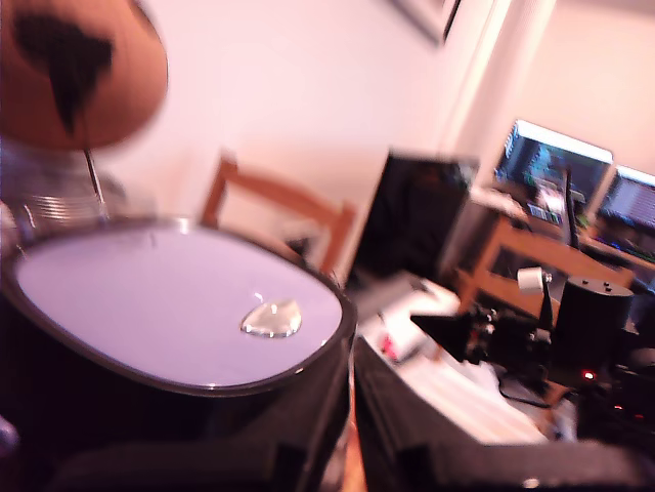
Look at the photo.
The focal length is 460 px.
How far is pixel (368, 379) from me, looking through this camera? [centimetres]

It's 10.3 centimetres away.

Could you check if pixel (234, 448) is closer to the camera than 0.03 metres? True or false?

false

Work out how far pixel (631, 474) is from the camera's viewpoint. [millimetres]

51 millimetres from the camera.

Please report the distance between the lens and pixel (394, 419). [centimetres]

Depth: 8.6 centimetres.

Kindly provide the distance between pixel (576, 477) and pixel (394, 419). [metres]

That's roughly 0.039 metres.

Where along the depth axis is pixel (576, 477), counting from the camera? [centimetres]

Close to 5.1 centimetres.

